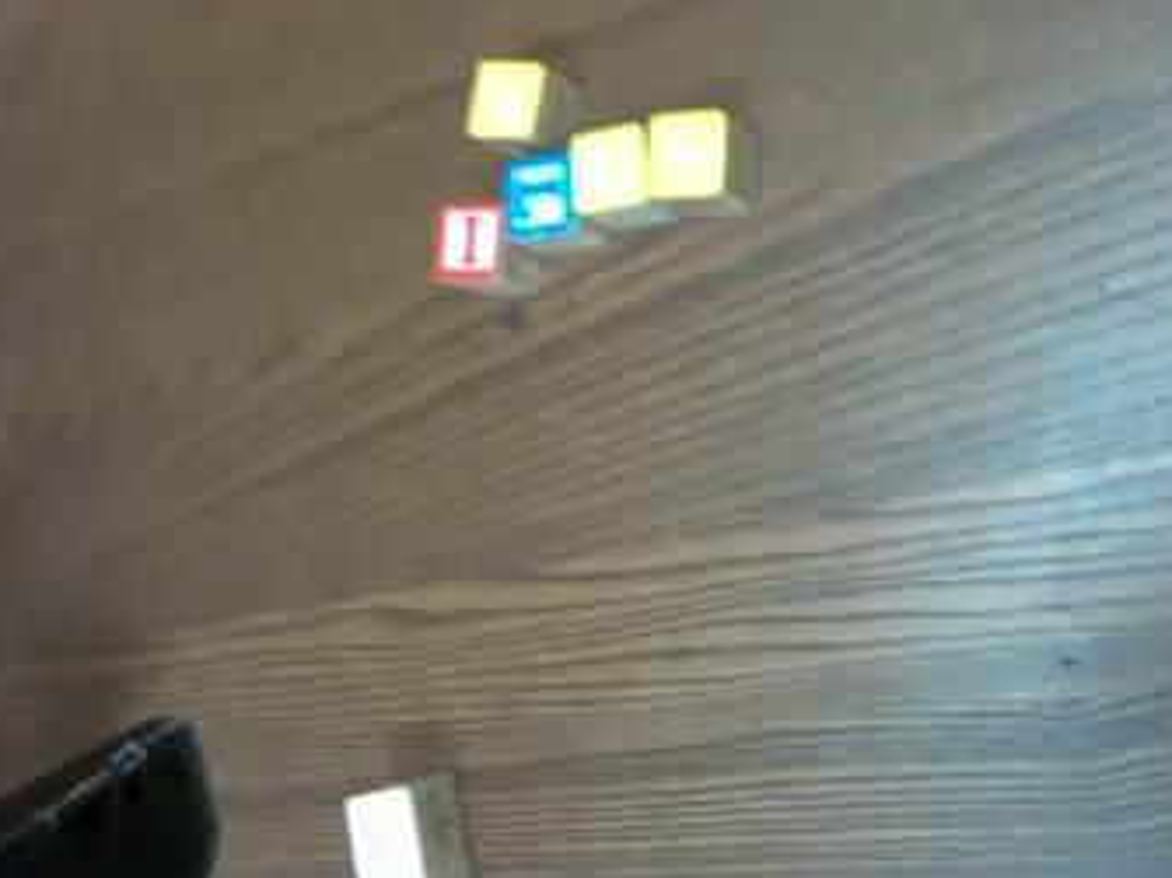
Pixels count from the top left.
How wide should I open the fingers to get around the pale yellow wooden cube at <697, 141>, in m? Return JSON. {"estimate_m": 0.038}
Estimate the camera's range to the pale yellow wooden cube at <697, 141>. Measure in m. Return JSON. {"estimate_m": 0.404}
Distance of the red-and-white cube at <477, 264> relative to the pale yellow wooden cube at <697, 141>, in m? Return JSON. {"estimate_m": 0.100}
